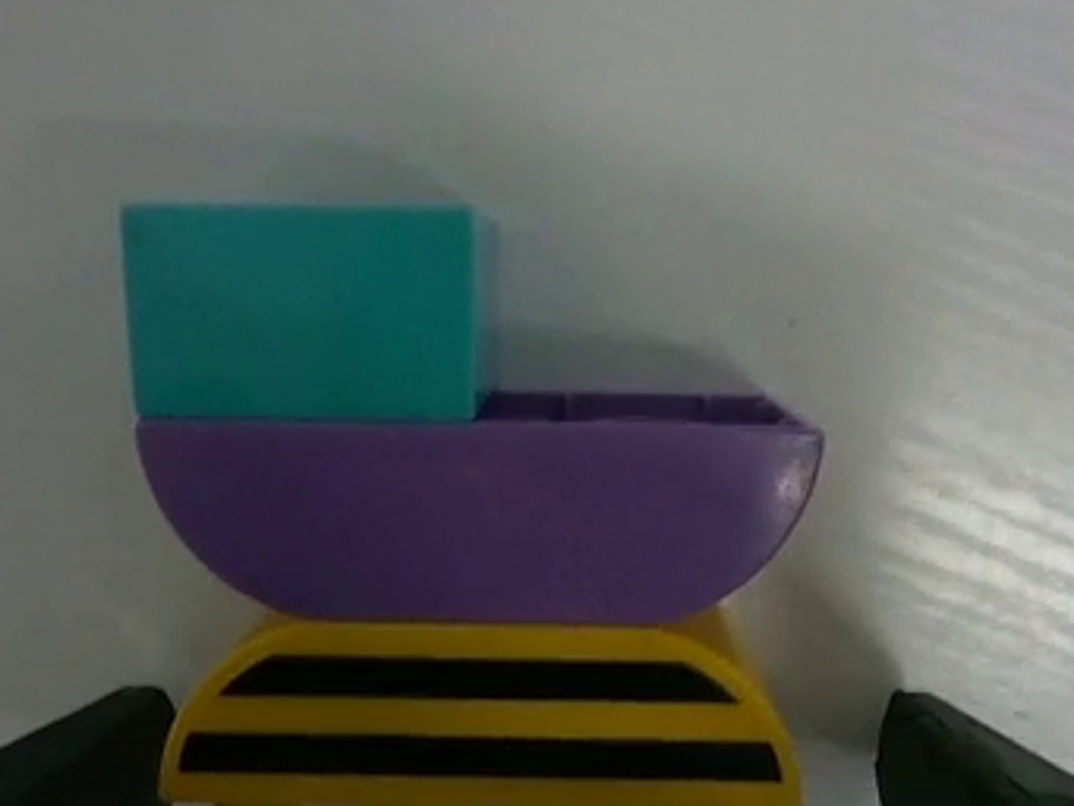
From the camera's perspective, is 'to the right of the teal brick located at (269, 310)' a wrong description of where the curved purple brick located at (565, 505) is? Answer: No.
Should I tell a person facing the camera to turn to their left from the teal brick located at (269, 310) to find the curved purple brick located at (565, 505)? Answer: Yes.
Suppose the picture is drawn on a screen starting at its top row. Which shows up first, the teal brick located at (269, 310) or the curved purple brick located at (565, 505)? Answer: The teal brick.
